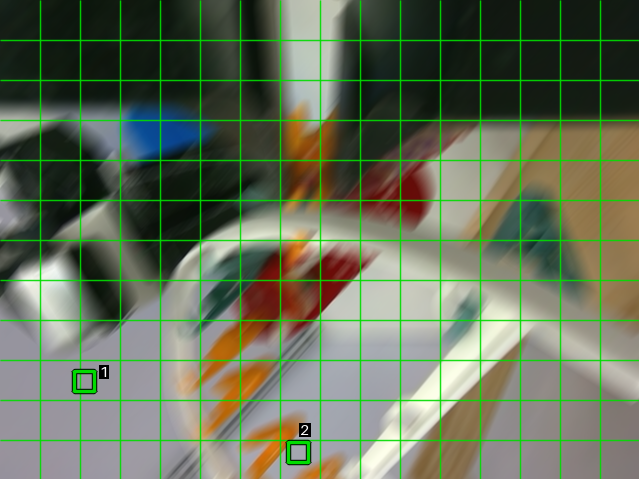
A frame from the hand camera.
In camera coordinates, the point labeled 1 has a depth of 0.714 meters.
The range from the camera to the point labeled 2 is 0.681 meters.
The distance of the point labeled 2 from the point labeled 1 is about 0.413 meters.
